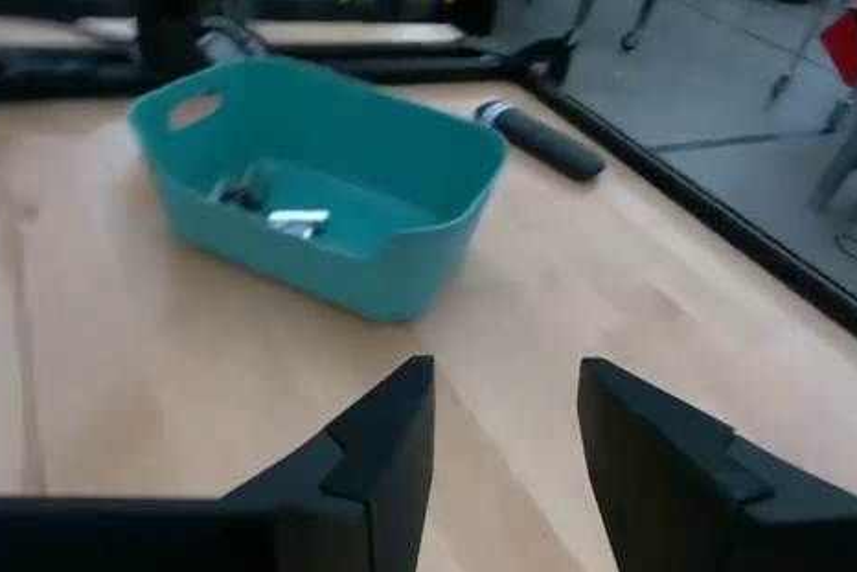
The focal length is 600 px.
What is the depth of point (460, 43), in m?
0.73
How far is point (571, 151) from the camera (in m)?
0.54
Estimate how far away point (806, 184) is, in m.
2.78
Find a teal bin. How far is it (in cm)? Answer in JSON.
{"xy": [342, 149], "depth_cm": 43.5}
